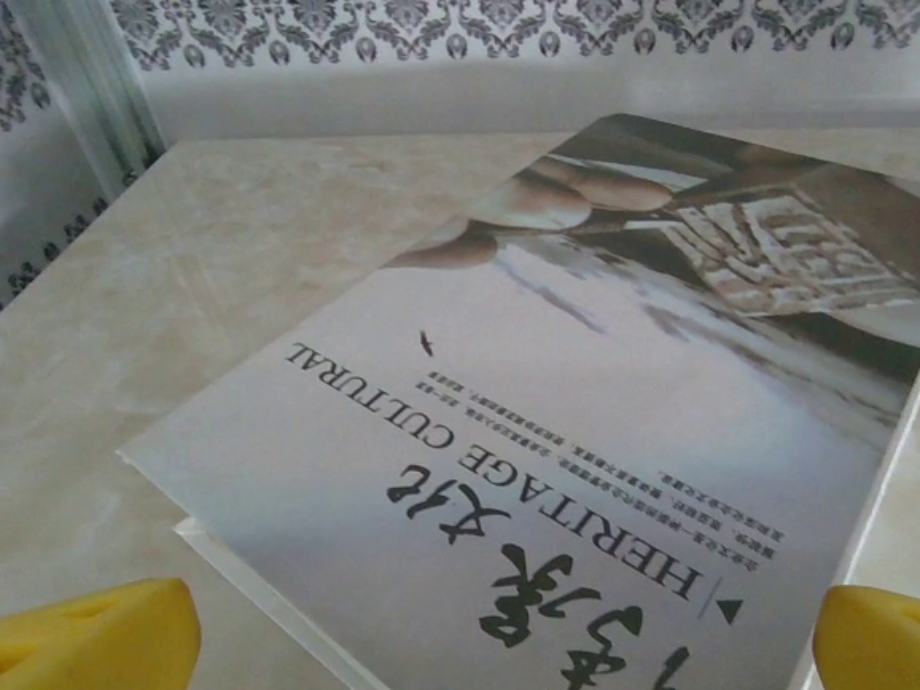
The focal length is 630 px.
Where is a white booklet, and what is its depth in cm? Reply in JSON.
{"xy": [605, 400], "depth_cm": 17.5}
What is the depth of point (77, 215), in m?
0.42
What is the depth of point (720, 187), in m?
0.26
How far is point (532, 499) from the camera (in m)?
0.15
